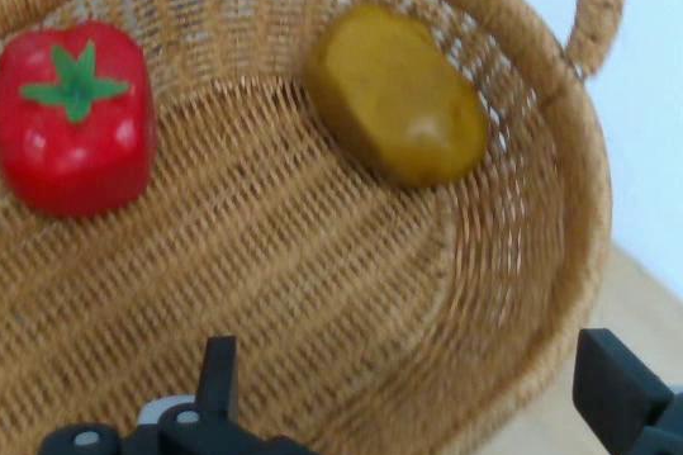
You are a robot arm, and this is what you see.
Operator: What's the z-distance of the potato at [401, 95] from the camera (cm)?
Robot: 32.8 cm
Operator: Say the depth of the tomato at [72, 117]. [cm]
Robot: 30.4 cm
Operator: What is the real-world size of the potato at [401, 95] at its longest (cm)?
Robot: 8.9 cm
Operator: The potato at [401, 95] — how wide is it in reality (cm)?
Robot: 6.3 cm
Operator: I want to know how far the potato at [401, 95] is from the tomato at [72, 117]. [cm]
Robot: 13.6 cm
